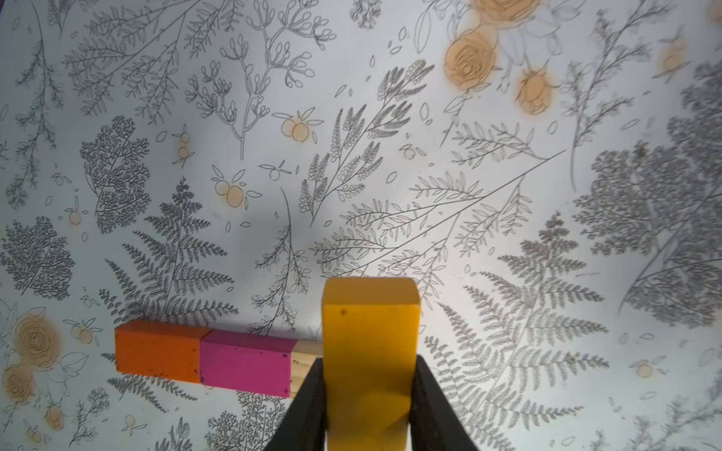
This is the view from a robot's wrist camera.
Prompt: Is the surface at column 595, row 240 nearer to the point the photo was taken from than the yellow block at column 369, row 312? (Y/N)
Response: N

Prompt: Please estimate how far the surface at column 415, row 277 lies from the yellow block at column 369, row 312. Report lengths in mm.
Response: Roughly 87 mm.

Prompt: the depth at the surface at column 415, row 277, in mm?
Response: It's about 156 mm away.

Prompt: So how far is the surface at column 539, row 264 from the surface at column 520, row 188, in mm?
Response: Estimated: 43 mm.

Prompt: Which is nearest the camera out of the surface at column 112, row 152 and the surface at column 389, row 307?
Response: Closer: the surface at column 389, row 307

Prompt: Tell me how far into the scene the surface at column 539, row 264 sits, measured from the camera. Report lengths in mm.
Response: About 148 mm from the camera.

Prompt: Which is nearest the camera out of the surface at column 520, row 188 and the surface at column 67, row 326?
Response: The surface at column 520, row 188, it seems.

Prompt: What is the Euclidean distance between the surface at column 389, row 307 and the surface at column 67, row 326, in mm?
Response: Close to 258 mm.

